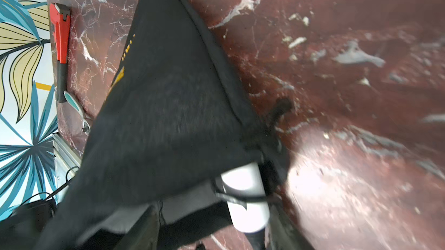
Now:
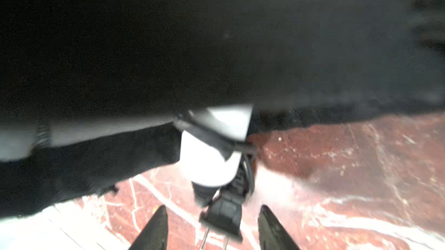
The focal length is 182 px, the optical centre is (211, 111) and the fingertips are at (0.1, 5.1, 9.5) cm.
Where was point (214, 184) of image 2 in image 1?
[256, 229]
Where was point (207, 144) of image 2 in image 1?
[238, 204]
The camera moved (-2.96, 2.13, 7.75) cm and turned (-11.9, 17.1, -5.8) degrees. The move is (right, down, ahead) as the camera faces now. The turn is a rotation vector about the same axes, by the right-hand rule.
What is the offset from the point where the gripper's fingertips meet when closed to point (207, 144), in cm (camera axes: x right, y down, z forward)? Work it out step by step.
In image 1: (238, 204)
Lens distortion: small
Without the rotation = (238, 204) rotated by (11.9, -17.1, 5.8) degrees = (176, 160)
Parallax in x = 176 - 207 = -31 px
Pixels from centre = 176 - 211 = -35 px
Depth = (focal length * move right - pixels from centre * move ahead) / parallax = (182 * (-2.96) - (-35) * 7.75) / (-31) = (-538.72 - (-271.25)) / (-31) = -267.47 / (-31) = 8.6 cm
Right of the camera = (x - centre x) * depth / focal length = (207 - 211) * 8.6 / 182 = -0.2 cm
Down from the camera = (y - centre y) * depth / focal length = (144 - 111) * 8.6 / 182 = 1.6 cm
From the fingertips = (right, down, depth) - fingertips = (-0.2, 1.6, 8.6) - (0.1, 5.1, 9.5) = (-0.3, -3.5, -0.9) cm
Would the fingertips close on that exact spot? no
